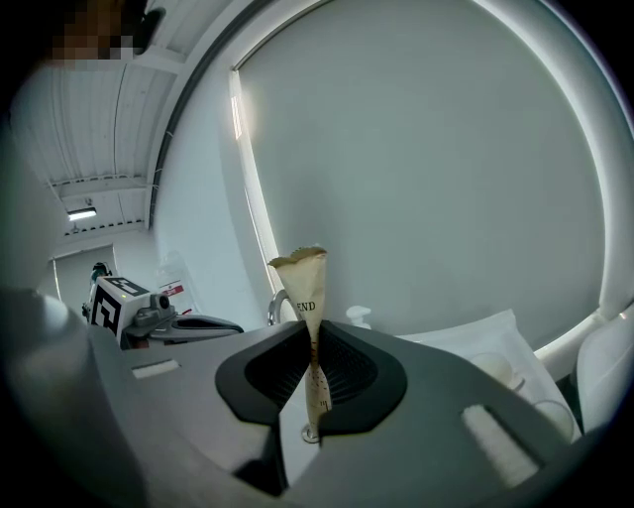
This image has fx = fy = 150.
Which has the larger depth value, pixel (371,205) or pixel (307,172)? Answer: pixel (307,172)
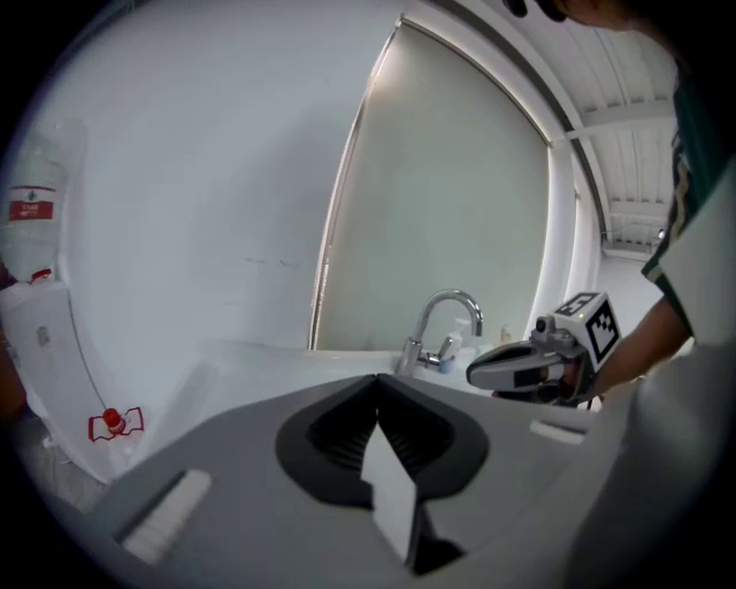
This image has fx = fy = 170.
Which has the larger depth value, pixel (301,270) or pixel (399,336)? Answer: pixel (399,336)
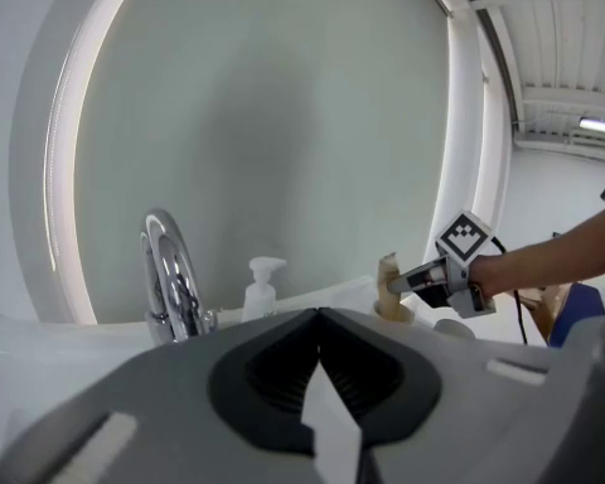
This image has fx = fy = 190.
Which has the larger depth value, pixel (434,184) or pixel (354,285)? Answer: pixel (434,184)
